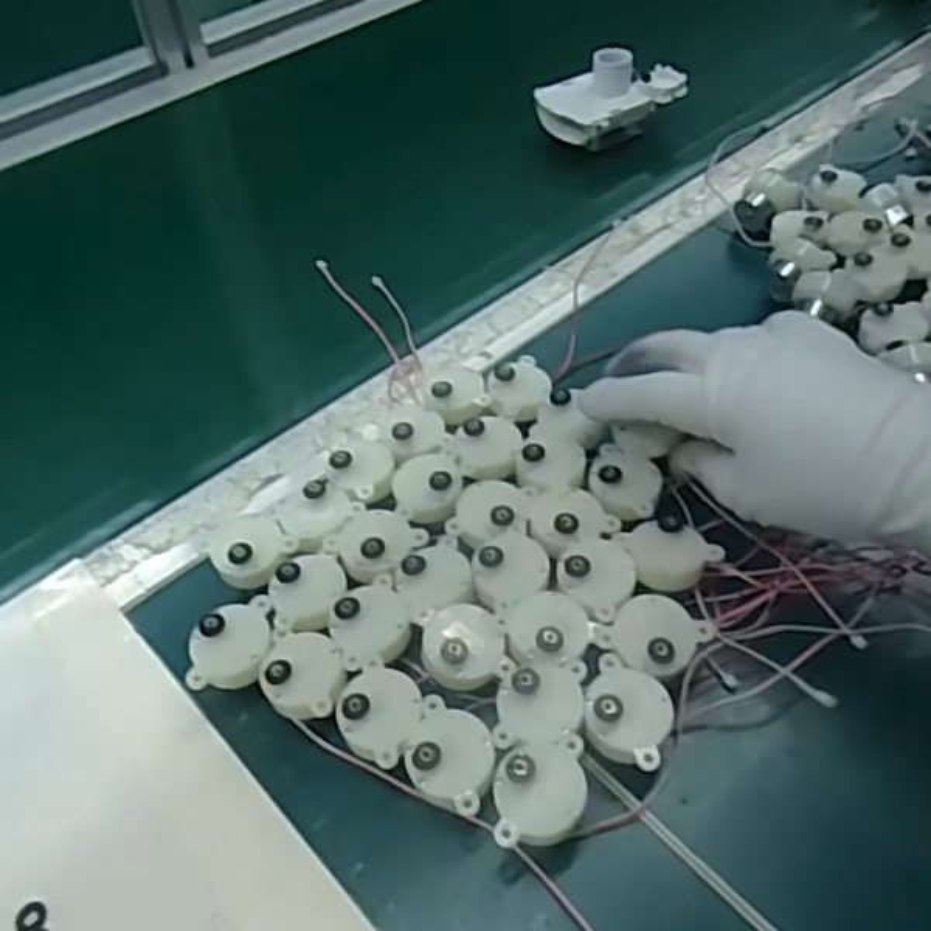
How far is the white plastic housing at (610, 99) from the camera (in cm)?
63.0
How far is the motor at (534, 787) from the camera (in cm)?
31.2
